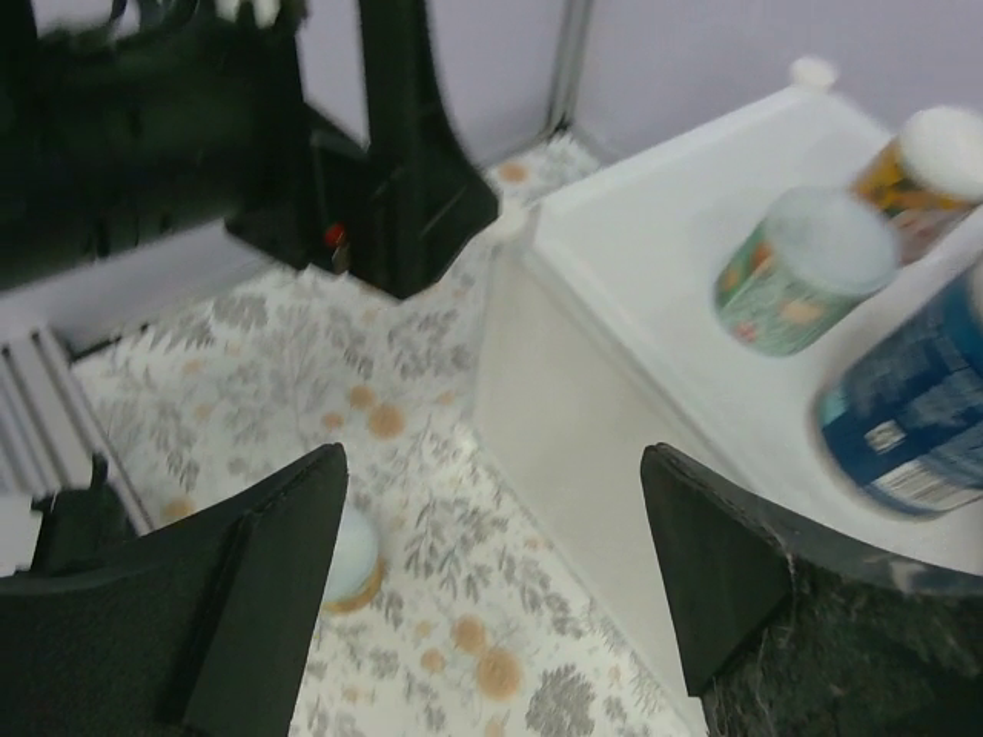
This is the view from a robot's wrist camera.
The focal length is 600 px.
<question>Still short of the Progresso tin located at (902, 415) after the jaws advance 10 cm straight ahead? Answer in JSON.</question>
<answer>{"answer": false}</answer>
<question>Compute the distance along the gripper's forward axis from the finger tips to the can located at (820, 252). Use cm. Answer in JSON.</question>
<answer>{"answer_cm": 15.2}</answer>
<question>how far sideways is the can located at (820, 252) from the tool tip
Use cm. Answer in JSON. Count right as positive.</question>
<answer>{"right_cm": 15.8}</answer>
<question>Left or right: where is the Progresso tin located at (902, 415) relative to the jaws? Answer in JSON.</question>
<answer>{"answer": "right"}</answer>
